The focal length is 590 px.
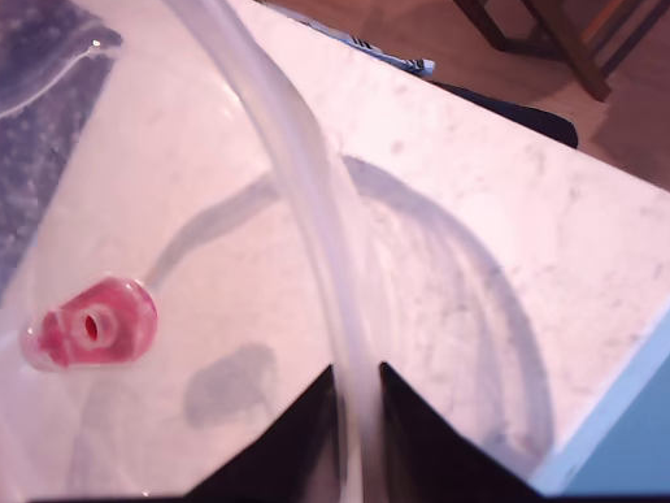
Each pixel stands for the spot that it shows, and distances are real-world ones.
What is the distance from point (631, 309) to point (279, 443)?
0.323ft

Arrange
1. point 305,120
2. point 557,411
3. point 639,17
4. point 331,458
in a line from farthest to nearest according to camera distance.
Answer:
1. point 639,17
2. point 305,120
3. point 557,411
4. point 331,458

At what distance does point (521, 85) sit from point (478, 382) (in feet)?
3.066

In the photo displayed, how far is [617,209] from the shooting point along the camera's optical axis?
155 millimetres

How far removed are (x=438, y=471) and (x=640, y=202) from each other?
10.3 cm

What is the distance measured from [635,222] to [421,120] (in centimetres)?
9.0

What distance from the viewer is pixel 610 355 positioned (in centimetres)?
14.6

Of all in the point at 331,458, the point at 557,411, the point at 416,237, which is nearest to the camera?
the point at 331,458

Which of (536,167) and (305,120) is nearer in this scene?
(536,167)

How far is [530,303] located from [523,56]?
3.145 feet

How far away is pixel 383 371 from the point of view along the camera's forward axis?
0.413 ft

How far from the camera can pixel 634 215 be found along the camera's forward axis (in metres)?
0.152

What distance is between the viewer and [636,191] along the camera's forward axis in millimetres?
153

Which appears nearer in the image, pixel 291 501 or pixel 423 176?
pixel 291 501

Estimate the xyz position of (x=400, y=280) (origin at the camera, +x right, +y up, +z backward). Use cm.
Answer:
(2.3, -1.0, -20.1)

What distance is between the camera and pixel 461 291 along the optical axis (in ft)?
0.600

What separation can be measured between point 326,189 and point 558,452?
0.439 feet

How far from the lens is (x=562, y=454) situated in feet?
0.491

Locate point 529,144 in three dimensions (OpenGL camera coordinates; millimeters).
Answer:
(60, 33, -181)

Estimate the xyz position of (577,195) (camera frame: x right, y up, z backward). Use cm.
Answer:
(6.8, 1.6, -16.5)

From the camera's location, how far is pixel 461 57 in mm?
1100

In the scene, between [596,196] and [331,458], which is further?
[596,196]

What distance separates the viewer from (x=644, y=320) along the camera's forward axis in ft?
0.467
